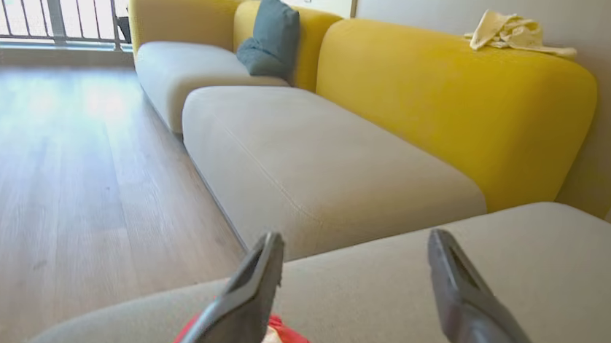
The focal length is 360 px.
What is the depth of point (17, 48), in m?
2.409
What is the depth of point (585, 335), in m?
0.453
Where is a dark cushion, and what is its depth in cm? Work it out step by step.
Position in the image: (267, 51)
Opposite edges: (258, 75), (291, 8)
Apparent span = √((291 − 258)² + (75 − 8)²) = 75 px
Real span ≈ 31.2 cm
Depth = focal length × real span ÷ apparent span = 360 × 31.2 ÷ 75 = 149.8 cm
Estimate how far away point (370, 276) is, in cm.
50.5
